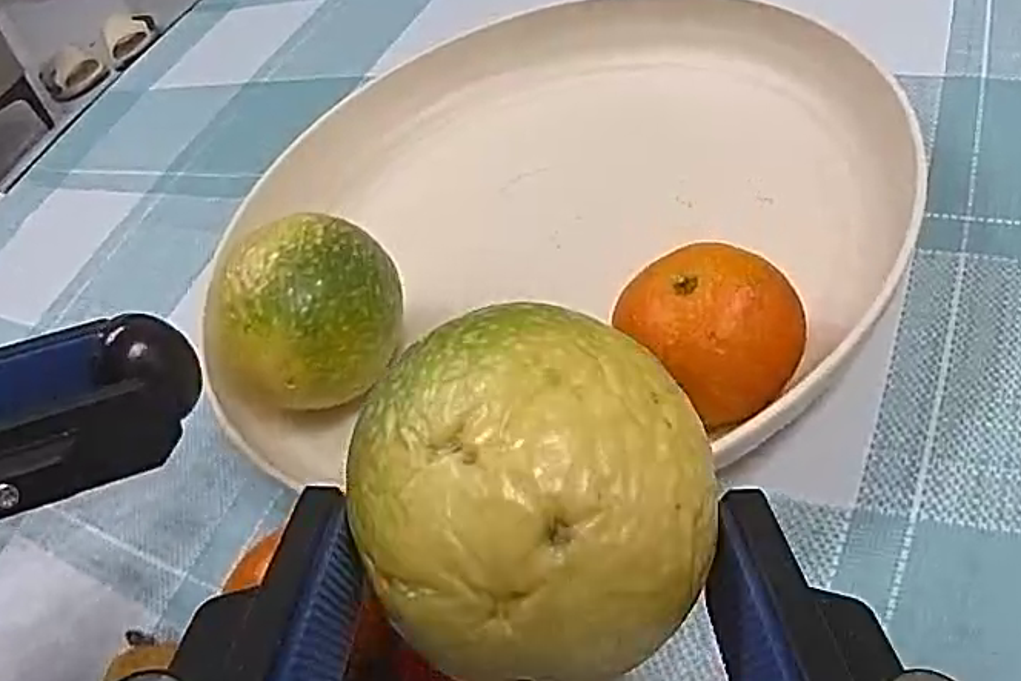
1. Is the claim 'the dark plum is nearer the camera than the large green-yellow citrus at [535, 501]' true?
no
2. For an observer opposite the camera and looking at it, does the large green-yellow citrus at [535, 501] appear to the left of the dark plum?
yes
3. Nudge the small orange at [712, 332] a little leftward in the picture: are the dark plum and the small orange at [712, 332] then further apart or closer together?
closer together
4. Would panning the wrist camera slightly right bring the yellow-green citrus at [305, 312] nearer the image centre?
no
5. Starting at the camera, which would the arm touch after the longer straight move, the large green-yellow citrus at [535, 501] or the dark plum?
the dark plum
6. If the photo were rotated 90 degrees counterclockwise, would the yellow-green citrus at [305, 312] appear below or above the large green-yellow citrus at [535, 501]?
below
